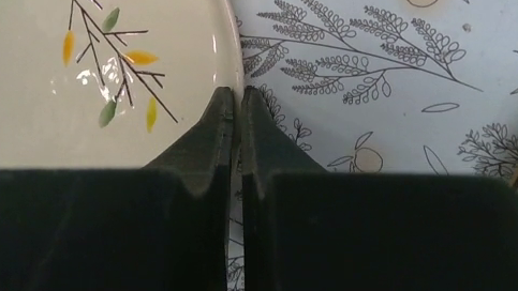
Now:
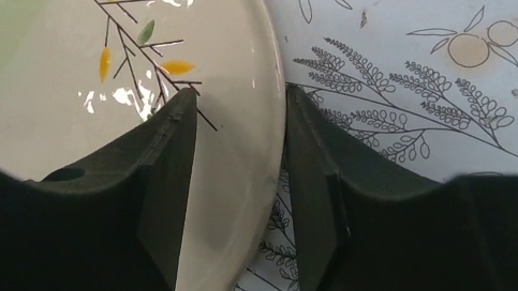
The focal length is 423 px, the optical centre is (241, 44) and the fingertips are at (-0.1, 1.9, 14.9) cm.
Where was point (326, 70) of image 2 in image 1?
[289, 21]
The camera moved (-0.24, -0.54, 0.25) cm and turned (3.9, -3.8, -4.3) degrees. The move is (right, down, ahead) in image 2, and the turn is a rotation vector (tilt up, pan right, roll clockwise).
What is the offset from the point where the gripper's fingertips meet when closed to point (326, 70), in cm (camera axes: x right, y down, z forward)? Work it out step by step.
Match in image 1: (289, 21)
Lens distortion: small
Without the rotation = (289, 21) rotated by (-3.9, 3.8, 4.3) degrees = (318, 54)
Shift in y = 54 - 70 = -16 px
Pixels from centre = 54 - 44 = 10 px
Depth = (focal length * move down - pixels from centre * move ahead) / shift = (423 * (-0.54) - 10 * 0.25) / (-16) = (-228.42 - 2.5) / (-16) = -230.92 / (-16) = 14.4 cm
Right of the camera = (x - centre x) * depth / focal length = (326 - 241) * 14.4 / 423 = 2.9 cm
Down from the camera = (y - centre y) * depth / focal length = (70 - 44) * 14.4 / 423 = 0.9 cm
Offset = (right, down, depth) - fingertips = (2.9, 0.9, 14.4) - (-0.1, 1.9, 14.9) = (3.0, -1.0, -0.5) cm
Between the fingers? maybe
